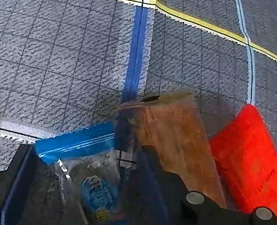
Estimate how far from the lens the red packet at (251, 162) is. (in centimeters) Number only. 15.8
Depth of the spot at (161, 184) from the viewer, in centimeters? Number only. 9.1
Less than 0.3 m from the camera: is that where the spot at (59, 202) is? Yes.
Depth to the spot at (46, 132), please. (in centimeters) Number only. 12.4
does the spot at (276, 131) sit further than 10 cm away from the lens Yes.
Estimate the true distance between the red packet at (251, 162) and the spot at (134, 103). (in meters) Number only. 0.094
